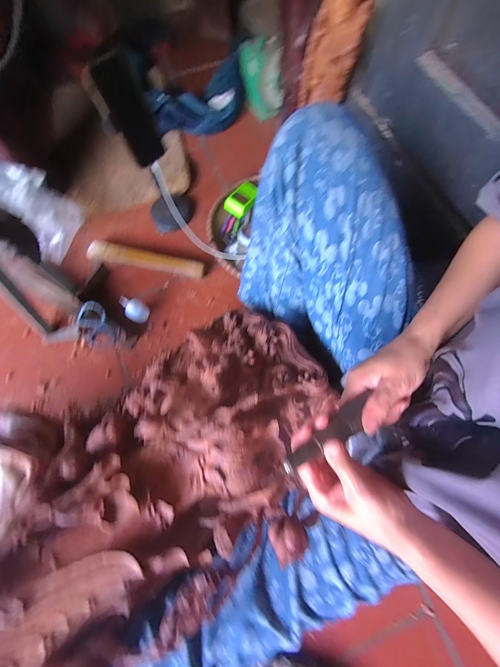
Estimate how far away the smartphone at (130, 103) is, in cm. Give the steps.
Opposite edges: (100, 58), (151, 165)
Actual size across the line of sight ≈ 21.7 cm
Apparent size = √((151 − 100)² + (165 − 58)²) = 119 px
Focal length ≈ 260 px
Depth = focal length × actual size ÷ apparent size = 260 × 21.7 ÷ 119 = 47.4 cm
